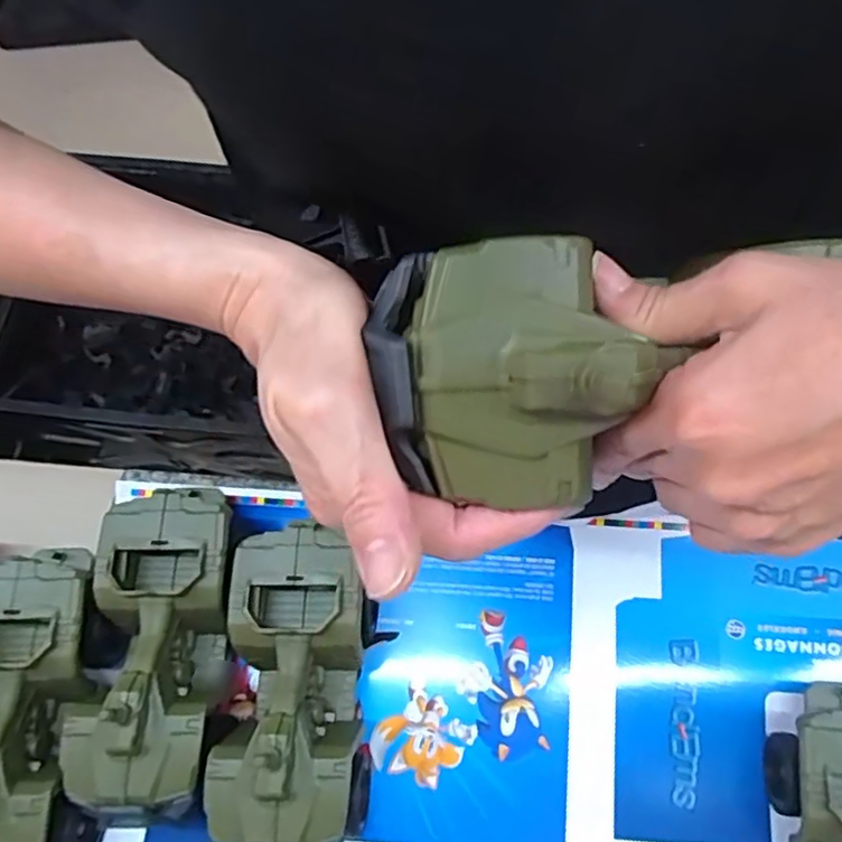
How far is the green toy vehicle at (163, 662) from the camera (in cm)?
43.0
